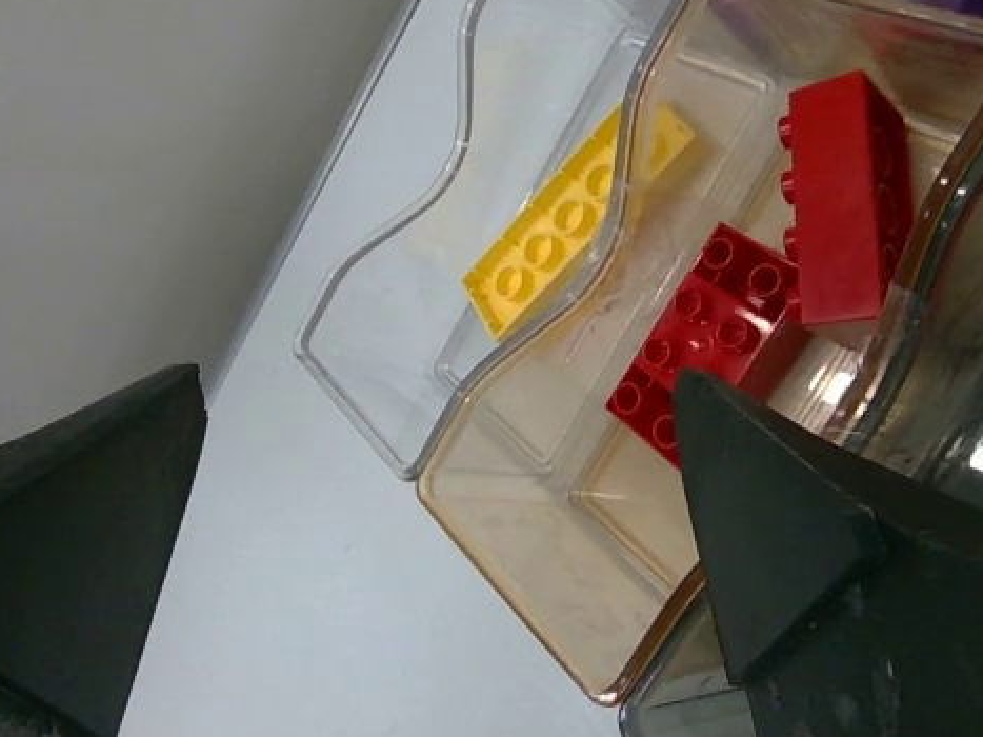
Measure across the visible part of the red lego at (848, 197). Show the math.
Physical size ≈ 3.0 cm
Edge pixels: (786, 200), (910, 196)
Size in the image = sqrt((910 - 786)^2 + (200 - 196)^2) = 124 px
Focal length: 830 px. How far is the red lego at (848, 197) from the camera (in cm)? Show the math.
Distance from the camera = focal length * physical size / size in the image = 830 * 3.0 / 124 = 20.1 cm
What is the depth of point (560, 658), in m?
0.184
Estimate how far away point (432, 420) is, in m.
0.275
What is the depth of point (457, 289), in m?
0.326
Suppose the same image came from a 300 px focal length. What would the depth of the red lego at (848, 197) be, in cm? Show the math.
Distance from the camera = focal length * physical size / size in the image = 300 * 3.0 / 124 = 7.3 cm
